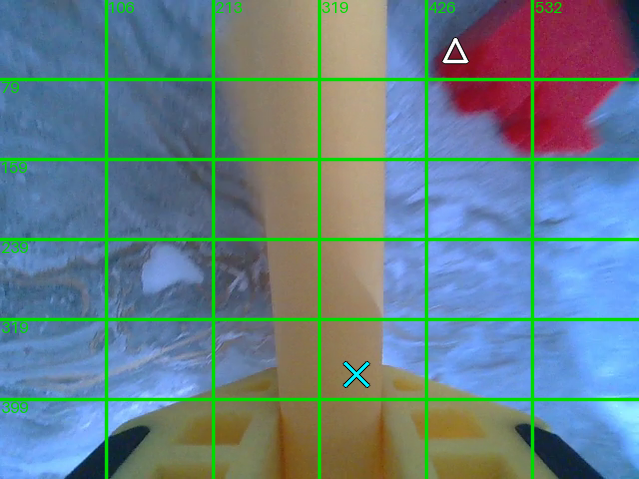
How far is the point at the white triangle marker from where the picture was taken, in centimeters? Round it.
17
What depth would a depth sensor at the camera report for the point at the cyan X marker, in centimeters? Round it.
6
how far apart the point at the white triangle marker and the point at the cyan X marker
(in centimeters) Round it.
16
